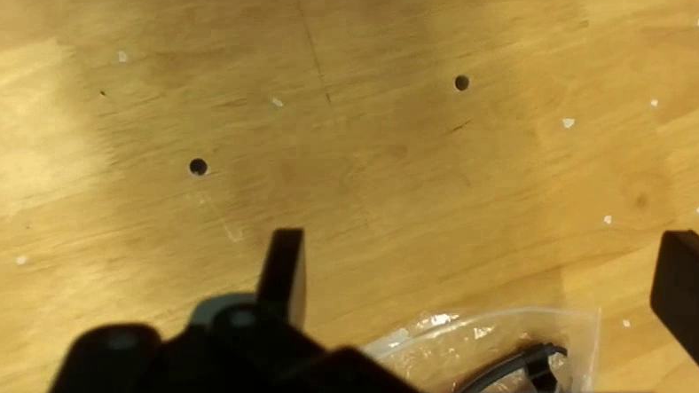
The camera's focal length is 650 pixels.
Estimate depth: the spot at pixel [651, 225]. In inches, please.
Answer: ~17 inches
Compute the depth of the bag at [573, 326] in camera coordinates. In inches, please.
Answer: ~17 inches
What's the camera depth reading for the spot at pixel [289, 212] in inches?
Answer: ~15 inches
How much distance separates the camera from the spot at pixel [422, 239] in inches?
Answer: ~15 inches
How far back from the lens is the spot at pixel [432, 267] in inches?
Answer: ~16 inches
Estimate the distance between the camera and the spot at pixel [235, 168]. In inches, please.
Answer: ~14 inches
